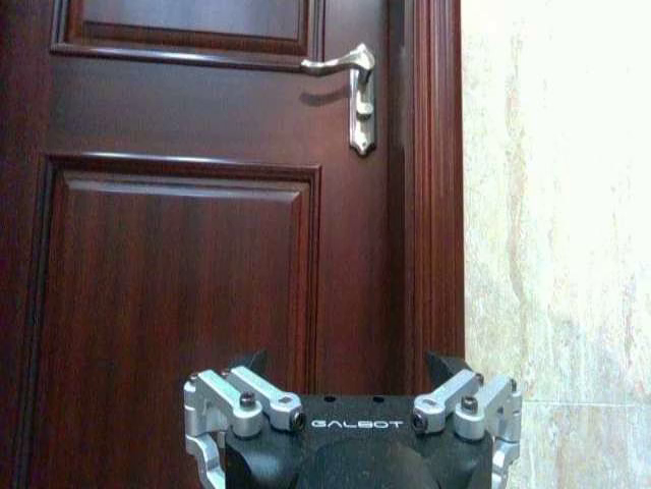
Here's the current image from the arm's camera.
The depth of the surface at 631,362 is 46.5 centimetres.
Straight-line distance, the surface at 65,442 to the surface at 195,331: 22.5 centimetres.
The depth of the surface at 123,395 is 50.7 centimetres.
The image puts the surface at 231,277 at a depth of 53.3 centimetres.
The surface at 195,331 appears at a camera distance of 52.2 centimetres.
